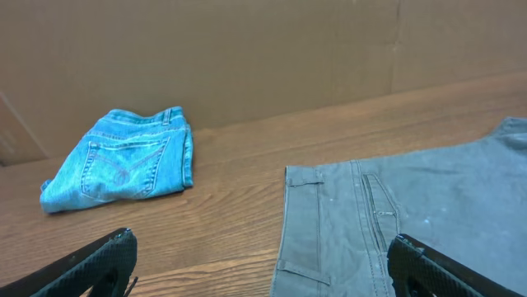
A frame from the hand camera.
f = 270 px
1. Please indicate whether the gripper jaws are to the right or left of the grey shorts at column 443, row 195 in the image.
left
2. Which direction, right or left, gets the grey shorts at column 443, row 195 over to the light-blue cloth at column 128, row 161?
left
